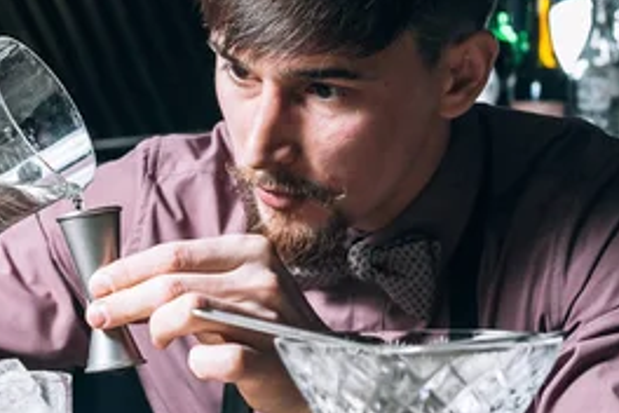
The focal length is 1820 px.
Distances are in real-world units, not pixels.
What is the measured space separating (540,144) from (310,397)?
949mm

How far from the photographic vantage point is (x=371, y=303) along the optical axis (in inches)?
73.8

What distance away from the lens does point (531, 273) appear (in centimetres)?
189

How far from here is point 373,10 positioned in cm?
173

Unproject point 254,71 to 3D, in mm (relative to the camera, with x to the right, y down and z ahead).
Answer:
(-52, -126, 1711)

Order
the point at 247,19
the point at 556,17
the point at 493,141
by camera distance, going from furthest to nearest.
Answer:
the point at 556,17 → the point at 493,141 → the point at 247,19

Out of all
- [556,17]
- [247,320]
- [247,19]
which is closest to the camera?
[247,320]

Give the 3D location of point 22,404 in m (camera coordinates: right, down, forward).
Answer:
(-0.19, 0.13, 1.22)

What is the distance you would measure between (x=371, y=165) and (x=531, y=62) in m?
1.44

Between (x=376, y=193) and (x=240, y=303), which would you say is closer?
(x=240, y=303)

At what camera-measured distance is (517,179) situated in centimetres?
196

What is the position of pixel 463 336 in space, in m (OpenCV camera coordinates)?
(0.10, 0.08, 1.17)

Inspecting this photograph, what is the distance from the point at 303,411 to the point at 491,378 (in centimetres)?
24

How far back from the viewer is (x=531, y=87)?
317 centimetres

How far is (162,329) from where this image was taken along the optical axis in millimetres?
1176

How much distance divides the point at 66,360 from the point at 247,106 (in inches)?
17.6

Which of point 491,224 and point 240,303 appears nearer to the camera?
point 240,303

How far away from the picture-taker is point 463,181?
1931mm

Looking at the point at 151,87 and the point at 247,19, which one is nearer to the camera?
the point at 247,19

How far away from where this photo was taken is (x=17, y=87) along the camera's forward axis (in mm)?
1290

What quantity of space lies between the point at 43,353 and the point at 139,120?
5.08 feet

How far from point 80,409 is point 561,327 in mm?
1585

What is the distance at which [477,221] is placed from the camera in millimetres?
1928
